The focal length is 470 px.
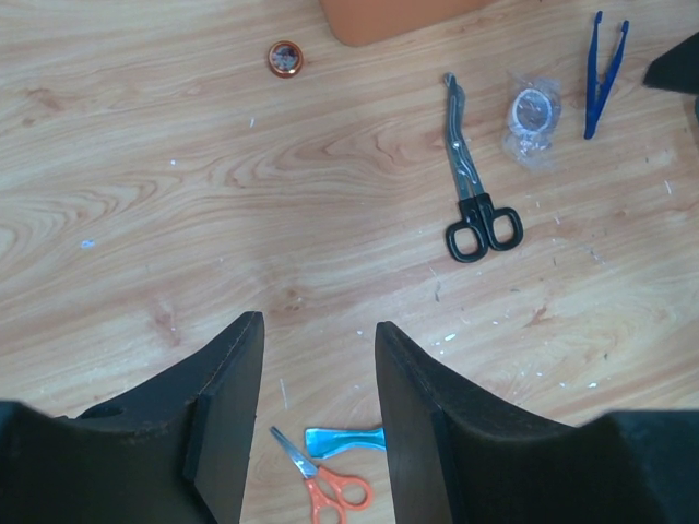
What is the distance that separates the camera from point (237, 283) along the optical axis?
337 mm

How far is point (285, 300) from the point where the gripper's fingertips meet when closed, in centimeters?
19.8

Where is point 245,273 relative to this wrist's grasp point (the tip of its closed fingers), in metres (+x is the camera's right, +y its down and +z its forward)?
(-0.066, -0.012, 0.190)

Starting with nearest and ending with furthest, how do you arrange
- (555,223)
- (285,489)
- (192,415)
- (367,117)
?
1. (192,415)
2. (285,489)
3. (367,117)
4. (555,223)

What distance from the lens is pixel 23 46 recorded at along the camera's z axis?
317mm

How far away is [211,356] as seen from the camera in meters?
0.10

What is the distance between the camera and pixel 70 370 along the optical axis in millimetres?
312

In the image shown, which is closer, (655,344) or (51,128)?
(51,128)

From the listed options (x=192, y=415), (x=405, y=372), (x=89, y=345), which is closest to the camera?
(x=192, y=415)

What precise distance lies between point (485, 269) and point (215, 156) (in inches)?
8.73

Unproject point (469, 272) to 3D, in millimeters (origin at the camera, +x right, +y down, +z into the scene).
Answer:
(92, 8, 371)

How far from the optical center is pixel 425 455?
0.252 ft

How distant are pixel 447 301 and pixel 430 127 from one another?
136 millimetres

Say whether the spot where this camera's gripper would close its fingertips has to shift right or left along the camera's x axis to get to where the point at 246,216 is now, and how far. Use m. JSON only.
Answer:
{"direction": "left", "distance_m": 0.065}

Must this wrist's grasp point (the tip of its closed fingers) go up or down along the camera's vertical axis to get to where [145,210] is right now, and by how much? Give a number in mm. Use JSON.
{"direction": "up", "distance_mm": 57}

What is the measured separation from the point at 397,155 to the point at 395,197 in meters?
0.03

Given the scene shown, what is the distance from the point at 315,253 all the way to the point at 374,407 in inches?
4.83

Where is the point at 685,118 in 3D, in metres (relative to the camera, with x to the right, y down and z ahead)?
(0.284, -0.121, 0.415)

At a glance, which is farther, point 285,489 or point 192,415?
point 285,489

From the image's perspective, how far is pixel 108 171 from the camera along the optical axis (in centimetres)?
32.4

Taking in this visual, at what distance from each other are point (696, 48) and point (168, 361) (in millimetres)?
365

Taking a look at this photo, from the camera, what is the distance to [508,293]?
37.6cm

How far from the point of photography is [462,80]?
14.90 inches

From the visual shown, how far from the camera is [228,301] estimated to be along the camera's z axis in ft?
1.10

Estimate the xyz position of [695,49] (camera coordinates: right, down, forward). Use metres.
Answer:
(0.181, -0.111, 0.258)

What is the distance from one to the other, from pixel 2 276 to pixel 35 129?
105 millimetres
